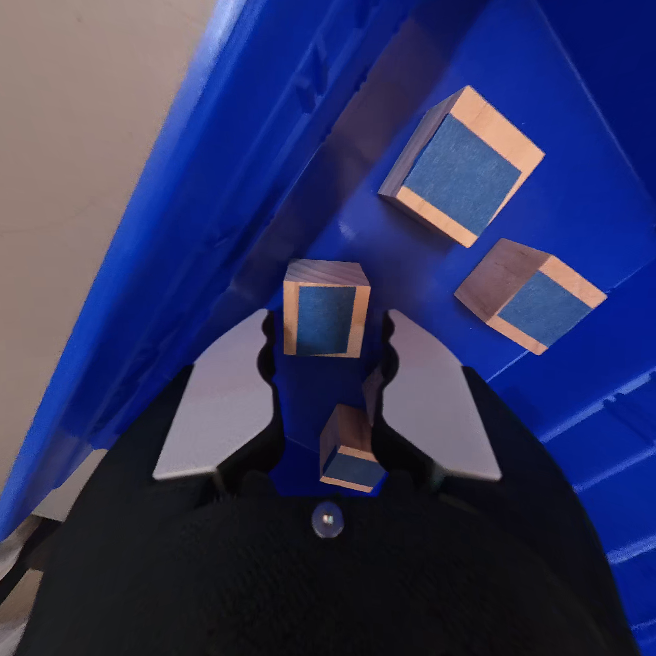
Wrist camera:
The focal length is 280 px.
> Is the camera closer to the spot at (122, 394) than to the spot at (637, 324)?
yes
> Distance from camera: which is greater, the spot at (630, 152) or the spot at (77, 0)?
the spot at (630, 152)
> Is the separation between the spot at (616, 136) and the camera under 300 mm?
yes
